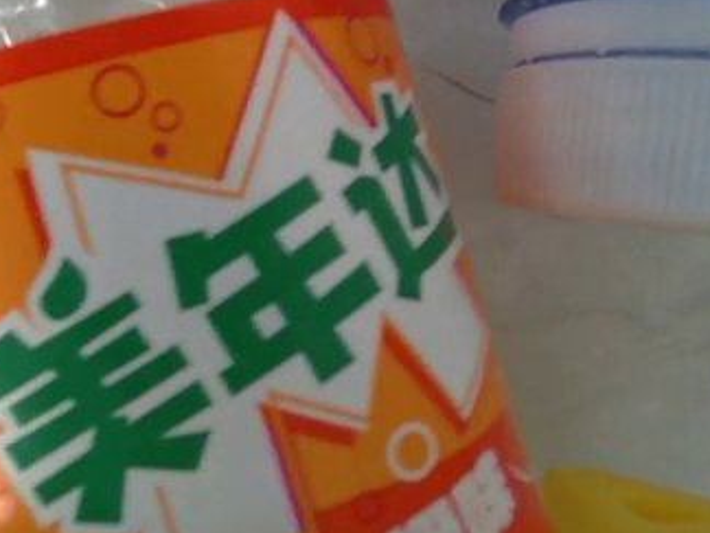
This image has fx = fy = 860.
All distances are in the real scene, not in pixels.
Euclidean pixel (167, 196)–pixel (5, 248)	0.9cm
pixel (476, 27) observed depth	10.6cm
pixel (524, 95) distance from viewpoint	7.5cm
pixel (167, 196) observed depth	4.5cm
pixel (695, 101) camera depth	6.6cm
